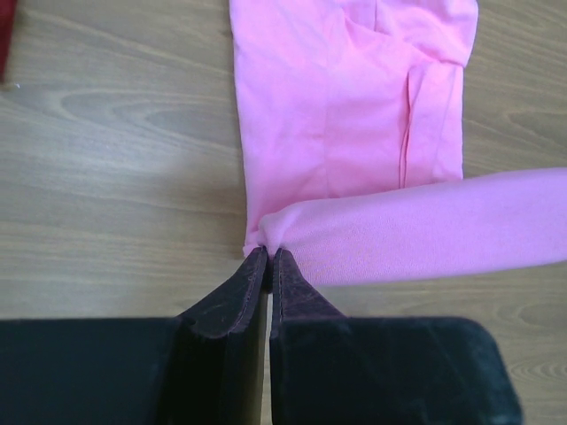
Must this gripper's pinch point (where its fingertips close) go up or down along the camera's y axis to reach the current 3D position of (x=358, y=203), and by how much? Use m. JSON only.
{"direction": "up", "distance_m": 0.023}

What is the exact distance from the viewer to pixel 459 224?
0.539 feet

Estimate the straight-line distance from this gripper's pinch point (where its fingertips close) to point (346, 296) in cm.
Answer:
19.9

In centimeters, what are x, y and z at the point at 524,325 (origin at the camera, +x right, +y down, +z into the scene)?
(27.9, 12.6, 40.0)

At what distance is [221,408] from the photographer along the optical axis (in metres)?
0.061

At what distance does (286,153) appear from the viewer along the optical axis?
0.944 ft

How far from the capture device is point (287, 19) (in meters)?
0.281

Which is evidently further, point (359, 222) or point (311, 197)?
point (311, 197)

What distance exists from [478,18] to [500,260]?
11.19 inches

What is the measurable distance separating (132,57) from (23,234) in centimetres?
15.1

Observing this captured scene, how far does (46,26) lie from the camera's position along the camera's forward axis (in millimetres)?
237

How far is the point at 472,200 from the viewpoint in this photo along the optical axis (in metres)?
0.170

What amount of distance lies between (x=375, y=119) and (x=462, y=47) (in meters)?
0.107

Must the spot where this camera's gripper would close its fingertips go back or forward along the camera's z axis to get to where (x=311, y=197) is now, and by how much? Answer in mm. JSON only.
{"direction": "forward", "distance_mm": 146}

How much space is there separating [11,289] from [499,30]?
1.592 feet

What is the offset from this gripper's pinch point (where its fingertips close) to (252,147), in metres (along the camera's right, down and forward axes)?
(-0.021, -0.073, 0.132)

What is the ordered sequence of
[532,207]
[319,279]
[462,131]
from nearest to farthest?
1. [319,279]
2. [532,207]
3. [462,131]

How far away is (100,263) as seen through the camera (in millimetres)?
265

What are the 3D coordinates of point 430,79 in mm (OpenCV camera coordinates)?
(127, -122, 304)

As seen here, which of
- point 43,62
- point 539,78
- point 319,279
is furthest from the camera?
point 539,78

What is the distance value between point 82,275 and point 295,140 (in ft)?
0.649

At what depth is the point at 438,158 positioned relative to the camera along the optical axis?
323 millimetres

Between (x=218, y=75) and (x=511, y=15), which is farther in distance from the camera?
(x=511, y=15)

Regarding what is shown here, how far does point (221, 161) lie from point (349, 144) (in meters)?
0.111

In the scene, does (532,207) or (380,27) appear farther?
(380,27)

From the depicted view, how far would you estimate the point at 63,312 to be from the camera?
261 mm

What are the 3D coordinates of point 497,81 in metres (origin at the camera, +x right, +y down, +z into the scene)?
(0.215, -0.138, 0.348)
